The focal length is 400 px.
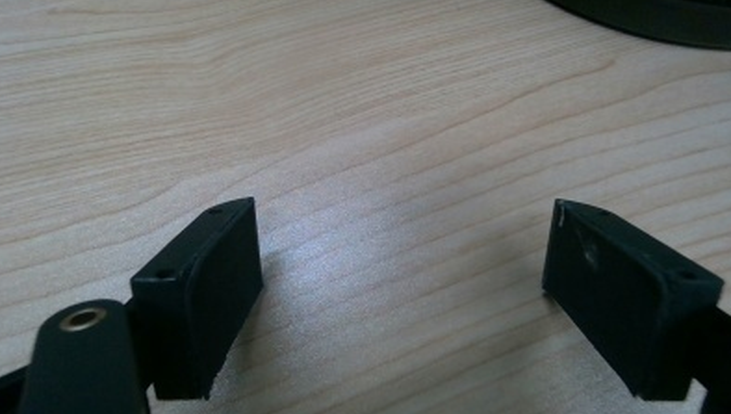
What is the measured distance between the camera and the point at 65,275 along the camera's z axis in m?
0.10

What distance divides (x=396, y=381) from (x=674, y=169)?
10.7 centimetres

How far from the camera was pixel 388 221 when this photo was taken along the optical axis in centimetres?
11.3

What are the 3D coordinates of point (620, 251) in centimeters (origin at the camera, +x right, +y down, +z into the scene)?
(4.4, 0.8, 7.0)

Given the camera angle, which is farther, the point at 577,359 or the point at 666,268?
the point at 577,359

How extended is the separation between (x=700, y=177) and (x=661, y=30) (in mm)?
61

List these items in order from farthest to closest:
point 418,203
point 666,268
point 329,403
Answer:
point 418,203, point 329,403, point 666,268

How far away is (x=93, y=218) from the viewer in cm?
11.1

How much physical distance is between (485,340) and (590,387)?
0.03m

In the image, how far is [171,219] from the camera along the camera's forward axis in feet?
0.37

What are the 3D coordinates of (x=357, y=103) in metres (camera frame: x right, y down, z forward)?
(-0.003, -0.034, 0.133)

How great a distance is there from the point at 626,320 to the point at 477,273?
0.04 m

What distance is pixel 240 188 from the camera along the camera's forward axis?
0.384 feet

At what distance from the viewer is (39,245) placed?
0.11 m

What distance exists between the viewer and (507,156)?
125mm

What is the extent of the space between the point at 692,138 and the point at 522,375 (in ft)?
0.33

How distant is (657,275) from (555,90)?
0.309 ft

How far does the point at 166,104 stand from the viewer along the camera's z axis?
5.15 inches

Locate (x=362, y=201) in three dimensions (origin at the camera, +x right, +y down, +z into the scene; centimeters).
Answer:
(-0.1, -0.2, 11.6)

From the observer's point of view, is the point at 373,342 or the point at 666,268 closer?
the point at 666,268

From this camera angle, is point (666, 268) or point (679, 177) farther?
point (679, 177)

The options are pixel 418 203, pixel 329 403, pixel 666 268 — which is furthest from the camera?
pixel 418 203

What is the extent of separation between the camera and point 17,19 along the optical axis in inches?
5.85
